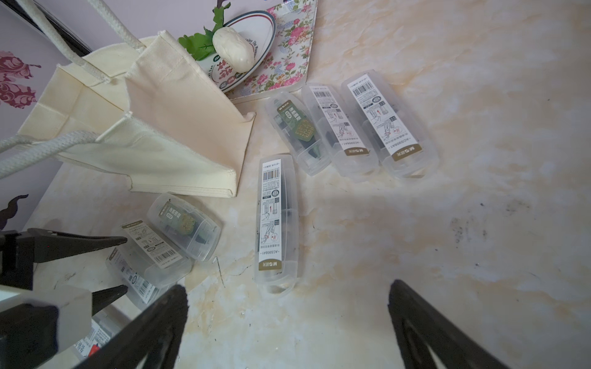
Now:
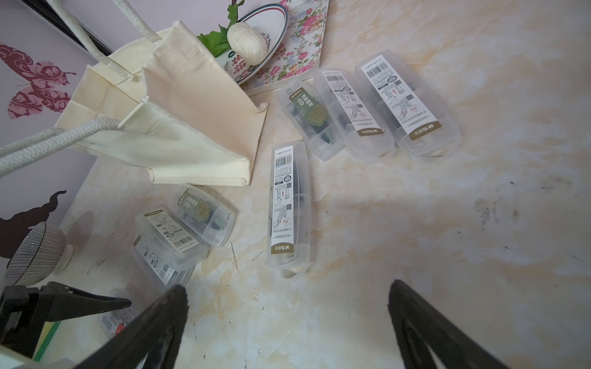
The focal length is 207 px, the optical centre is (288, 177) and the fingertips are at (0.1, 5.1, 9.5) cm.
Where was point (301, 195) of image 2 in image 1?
[288, 210]
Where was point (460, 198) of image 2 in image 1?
[437, 217]
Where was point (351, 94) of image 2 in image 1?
[337, 111]
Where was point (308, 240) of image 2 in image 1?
[295, 256]
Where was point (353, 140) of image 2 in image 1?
[340, 159]
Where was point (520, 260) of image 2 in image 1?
[488, 277]
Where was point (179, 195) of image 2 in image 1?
[161, 205]
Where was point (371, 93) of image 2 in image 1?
[356, 112]
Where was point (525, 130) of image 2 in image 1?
[493, 156]
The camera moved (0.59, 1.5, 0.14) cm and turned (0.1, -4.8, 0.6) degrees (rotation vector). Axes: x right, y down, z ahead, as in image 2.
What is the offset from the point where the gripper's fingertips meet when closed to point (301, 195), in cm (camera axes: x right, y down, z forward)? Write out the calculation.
Match in image 1: (288, 210)
Lens distortion: small
Without the rotation = (288, 210) rotated by (-0.1, 4.8, -0.6) degrees = (306, 210)
Parallax in y = 210 - 195 = 15 px
Pixels from centre = 210 - 177 = 33 px
Depth = (focal length × move down - pixels from centre × move ahead) / parallax = (207 × 1.5 - 33 × 0.14) / 15 = (310.5 - 4.62) / 15 = 305.88 / 15 = 20.4 cm
Right of the camera ≈ 1.3 cm
Down from the camera ≈ 1.6 cm
Offset = (right, down, depth) - fingertips = (1.3, 1.6, 20.4) - (0.1, 5.1, 9.5) = (1.2, -3.5, 10.9) cm
Is that point where the fingertips would close? no
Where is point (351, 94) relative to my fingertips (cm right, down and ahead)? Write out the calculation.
Match in image 1: (337, 111)
Lens distortion: small
Without the rotation = (337, 111) rotated by (-0.1, 4.8, -0.6) degrees = (355, 109)
Parallax in y = 109 - 94 = 15 px
Pixels from centre = 109 - 177 = -68 px
Depth = (focal length × move down - pixels from centre × move ahead) / parallax = (207 × 1.5 - (-68) × 0.14) / 15 = (310.5 - (-9.52)) / 15 = 320.02 / 15 = 21.3 cm
Right of the camera ≈ 6.5 cm
Down from the camera ≈ -8.0 cm
Offset = (right, down, depth) - fingertips = (6.5, -8.0, 21.3) - (0.1, 5.1, 9.5) = (6.4, -13.1, 11.8) cm
Is that point where the fingertips would close? no
